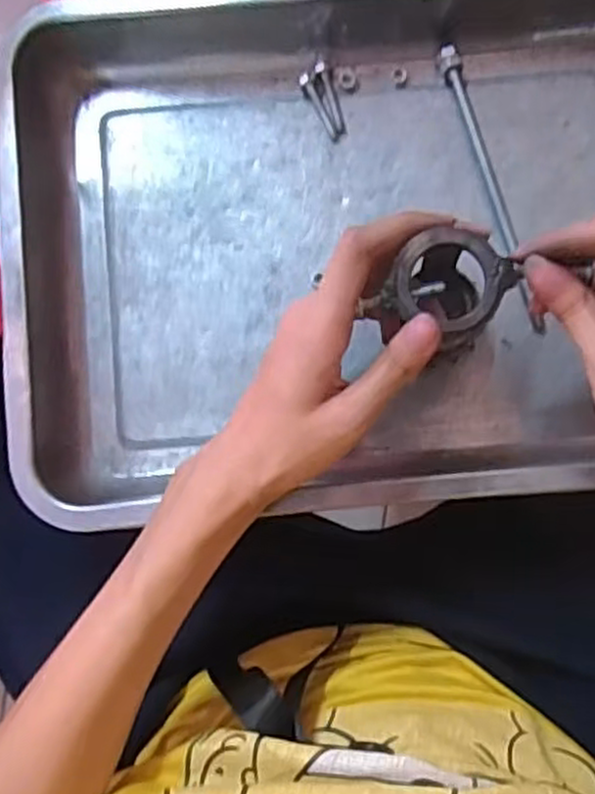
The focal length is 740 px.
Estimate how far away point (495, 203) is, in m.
0.43
